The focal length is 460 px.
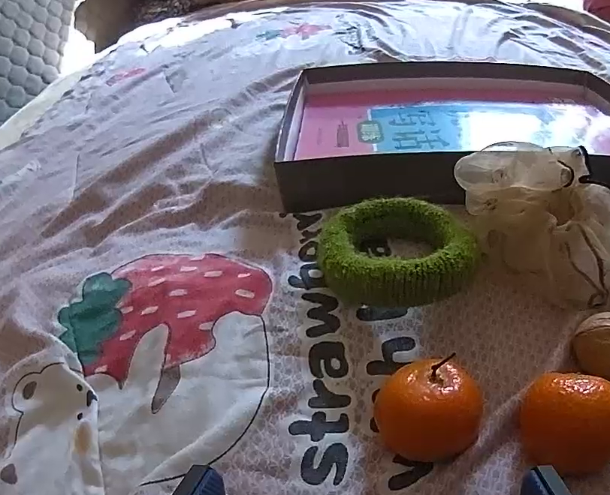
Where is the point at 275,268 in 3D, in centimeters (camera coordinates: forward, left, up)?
(23.2, 1.5, -1.0)

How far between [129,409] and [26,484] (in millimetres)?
62

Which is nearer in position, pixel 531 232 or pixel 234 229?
pixel 531 232

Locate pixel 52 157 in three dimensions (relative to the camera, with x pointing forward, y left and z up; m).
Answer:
(0.436, 0.267, 0.108)

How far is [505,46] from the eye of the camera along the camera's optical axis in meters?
0.575

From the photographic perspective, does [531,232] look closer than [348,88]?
Yes

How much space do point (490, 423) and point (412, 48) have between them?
1.766 feet

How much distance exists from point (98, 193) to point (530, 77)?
0.421 metres

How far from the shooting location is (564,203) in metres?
0.196

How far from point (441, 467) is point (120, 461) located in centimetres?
12.7

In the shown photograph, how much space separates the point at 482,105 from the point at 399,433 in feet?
1.128

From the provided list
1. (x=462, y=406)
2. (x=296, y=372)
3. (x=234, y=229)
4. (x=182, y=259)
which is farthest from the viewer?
(x=234, y=229)

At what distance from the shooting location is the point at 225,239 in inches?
10.71

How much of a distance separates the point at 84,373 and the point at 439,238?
18.6 cm

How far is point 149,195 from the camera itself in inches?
13.03

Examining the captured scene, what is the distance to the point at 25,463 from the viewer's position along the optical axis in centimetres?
16.7

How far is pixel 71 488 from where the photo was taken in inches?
6.20

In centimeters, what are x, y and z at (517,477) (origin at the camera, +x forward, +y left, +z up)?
(13.2, -7.2, -7.7)

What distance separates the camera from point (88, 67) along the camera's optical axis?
2.542ft

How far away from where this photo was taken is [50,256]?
0.291 m

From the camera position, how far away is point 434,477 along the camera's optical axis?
0.139 m

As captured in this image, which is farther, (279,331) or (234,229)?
(234,229)

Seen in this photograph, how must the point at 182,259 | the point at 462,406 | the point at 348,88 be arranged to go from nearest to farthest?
the point at 462,406
the point at 182,259
the point at 348,88
